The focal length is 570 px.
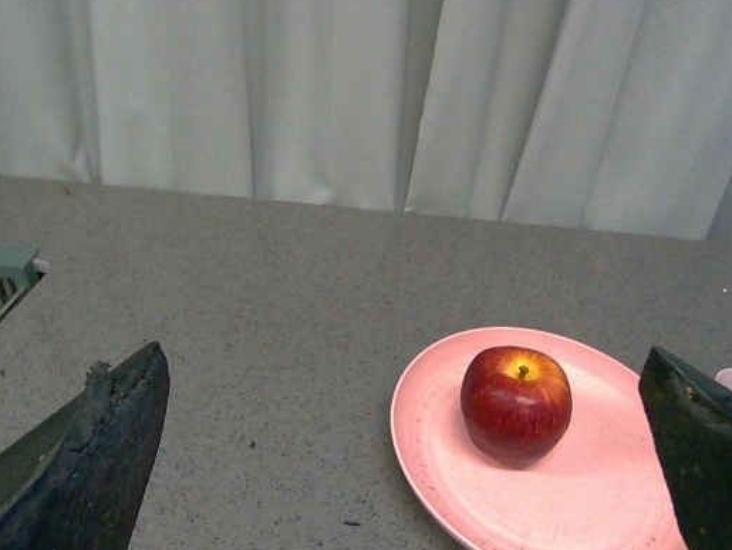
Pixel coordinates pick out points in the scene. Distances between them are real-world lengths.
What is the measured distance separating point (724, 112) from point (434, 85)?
0.34m

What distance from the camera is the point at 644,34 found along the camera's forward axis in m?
0.62

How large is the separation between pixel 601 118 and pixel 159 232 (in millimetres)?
533

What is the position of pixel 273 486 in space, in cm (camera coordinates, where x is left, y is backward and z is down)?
(6.5, -39.7, 14.8)

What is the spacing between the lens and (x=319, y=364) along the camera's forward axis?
502 millimetres

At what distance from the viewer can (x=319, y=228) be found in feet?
2.29

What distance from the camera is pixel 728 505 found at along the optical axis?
0.267 feet

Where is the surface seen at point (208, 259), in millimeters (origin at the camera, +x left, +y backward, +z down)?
(175, -624, -17)

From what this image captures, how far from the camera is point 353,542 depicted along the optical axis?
36.9 centimetres

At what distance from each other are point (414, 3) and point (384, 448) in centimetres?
46.9

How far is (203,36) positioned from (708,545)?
67.7cm

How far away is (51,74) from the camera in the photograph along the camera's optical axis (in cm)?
68.4

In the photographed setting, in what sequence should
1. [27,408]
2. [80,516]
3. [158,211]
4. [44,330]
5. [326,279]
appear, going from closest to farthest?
[80,516] < [27,408] < [44,330] < [326,279] < [158,211]

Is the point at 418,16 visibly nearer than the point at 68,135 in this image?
Yes

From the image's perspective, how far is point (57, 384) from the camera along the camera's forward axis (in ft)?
1.50

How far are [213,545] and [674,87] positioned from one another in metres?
0.65

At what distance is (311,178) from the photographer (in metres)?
0.74

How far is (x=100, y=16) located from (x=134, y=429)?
69.1 cm

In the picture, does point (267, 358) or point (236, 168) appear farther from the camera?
point (236, 168)

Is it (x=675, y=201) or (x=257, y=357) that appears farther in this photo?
(x=675, y=201)

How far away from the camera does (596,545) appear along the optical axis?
0.38 metres

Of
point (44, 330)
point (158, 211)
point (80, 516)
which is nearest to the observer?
point (80, 516)

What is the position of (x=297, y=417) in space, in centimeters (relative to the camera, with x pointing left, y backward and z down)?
(5.4, -45.1, 11.2)
